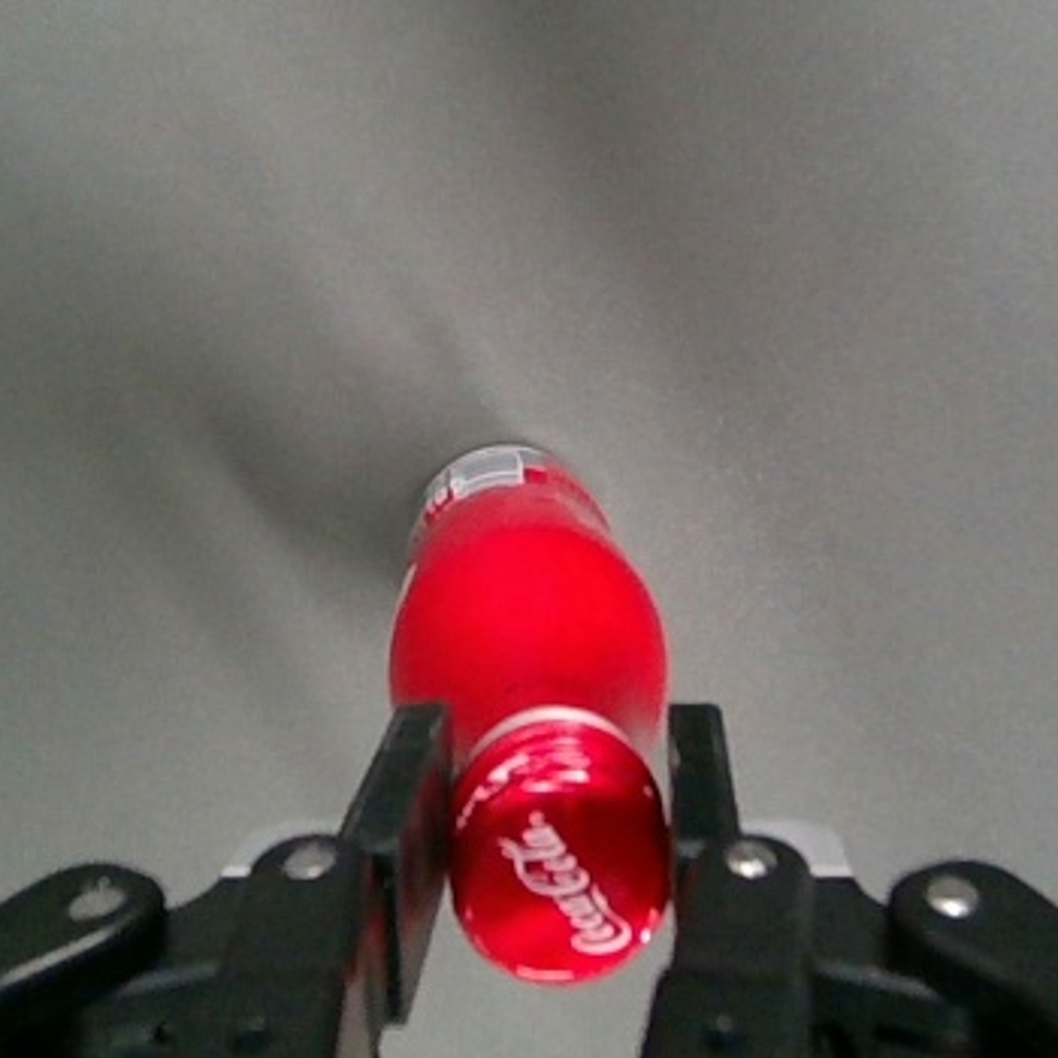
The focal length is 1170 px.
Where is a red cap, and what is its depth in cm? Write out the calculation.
Location: (557, 805)
Opposite edges: (560, 711), (560, 980)
Size in the image = 980 - 711 = 269 px
Actual size ~ 3.0 cm
Depth = focal length * actual size / size in the image = 1170 * 3.0 / 269 = 13.0 cm
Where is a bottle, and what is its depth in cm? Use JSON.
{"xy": [524, 630], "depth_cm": 17.9}
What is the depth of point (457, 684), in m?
0.17
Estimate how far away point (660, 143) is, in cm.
31.4
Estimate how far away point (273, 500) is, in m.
0.30
